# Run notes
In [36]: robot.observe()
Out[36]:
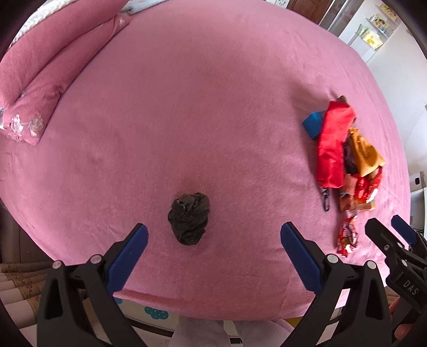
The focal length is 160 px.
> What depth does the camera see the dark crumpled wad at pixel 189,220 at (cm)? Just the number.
21.5
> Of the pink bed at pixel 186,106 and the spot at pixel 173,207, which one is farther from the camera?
pink bed at pixel 186,106
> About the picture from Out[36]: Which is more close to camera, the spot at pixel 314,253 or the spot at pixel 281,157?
spot at pixel 314,253
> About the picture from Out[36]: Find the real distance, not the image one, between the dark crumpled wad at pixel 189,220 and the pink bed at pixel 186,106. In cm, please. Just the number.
21.6
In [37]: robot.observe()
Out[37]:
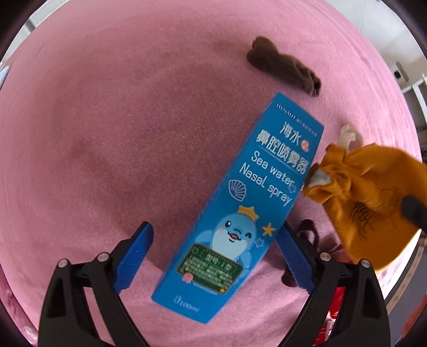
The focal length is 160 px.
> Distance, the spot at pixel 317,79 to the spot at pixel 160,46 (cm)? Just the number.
18.0
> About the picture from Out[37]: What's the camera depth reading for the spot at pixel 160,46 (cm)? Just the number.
13.7
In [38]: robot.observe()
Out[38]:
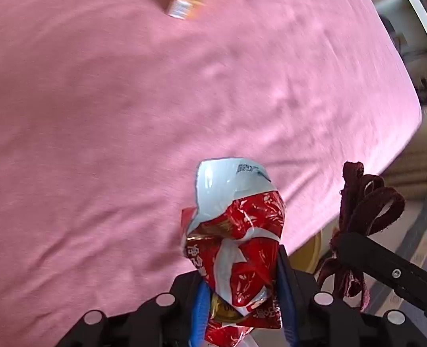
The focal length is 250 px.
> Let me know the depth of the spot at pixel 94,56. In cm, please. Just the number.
23.0
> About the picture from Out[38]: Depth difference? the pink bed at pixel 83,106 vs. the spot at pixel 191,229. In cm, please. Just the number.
12.4
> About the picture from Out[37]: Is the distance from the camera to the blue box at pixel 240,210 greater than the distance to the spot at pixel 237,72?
No
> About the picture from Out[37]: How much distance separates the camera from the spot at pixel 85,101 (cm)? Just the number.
12.6
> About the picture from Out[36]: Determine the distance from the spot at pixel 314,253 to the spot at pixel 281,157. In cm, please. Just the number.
24.8
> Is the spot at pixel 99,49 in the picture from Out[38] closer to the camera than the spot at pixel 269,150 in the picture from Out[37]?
No
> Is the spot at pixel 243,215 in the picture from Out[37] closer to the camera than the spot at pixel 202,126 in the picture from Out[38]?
Yes
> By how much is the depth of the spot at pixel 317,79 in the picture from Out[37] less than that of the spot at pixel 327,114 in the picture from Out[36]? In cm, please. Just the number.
12.9
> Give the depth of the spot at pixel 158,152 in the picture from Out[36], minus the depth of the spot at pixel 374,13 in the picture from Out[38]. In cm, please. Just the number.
-22.3
